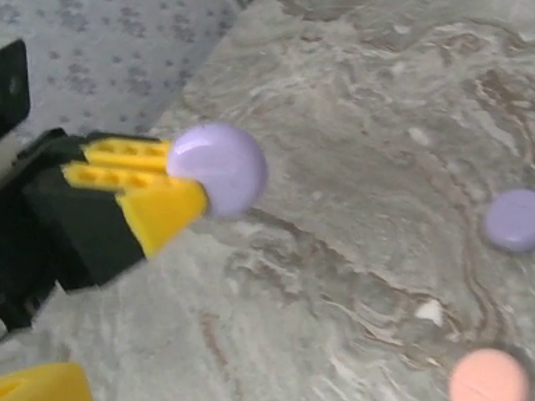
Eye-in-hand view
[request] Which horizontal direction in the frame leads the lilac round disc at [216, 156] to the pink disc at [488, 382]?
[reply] right
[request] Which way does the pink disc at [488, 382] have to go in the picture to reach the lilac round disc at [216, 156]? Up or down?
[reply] up
